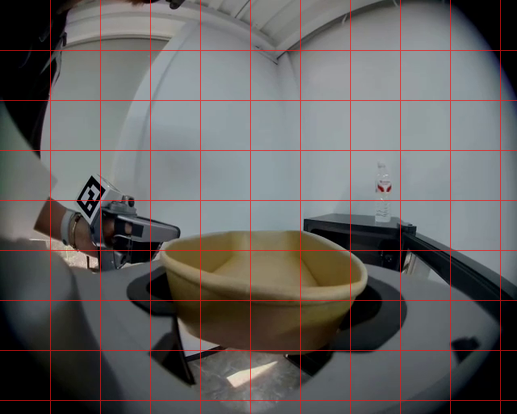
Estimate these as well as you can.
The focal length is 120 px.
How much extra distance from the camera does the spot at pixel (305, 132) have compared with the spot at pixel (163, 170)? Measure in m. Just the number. 0.366
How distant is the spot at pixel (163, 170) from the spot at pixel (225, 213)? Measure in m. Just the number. 0.361
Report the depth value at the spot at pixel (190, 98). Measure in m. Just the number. 0.480
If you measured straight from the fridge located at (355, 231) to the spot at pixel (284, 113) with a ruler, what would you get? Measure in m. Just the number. 1.044
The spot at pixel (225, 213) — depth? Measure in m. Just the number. 0.626
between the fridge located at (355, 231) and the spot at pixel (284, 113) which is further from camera spot at pixel (284, 113)
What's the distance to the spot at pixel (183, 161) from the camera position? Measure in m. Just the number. 0.499
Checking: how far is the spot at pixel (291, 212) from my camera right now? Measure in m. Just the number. 0.881
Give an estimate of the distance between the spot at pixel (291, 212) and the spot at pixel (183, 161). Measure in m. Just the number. 0.754
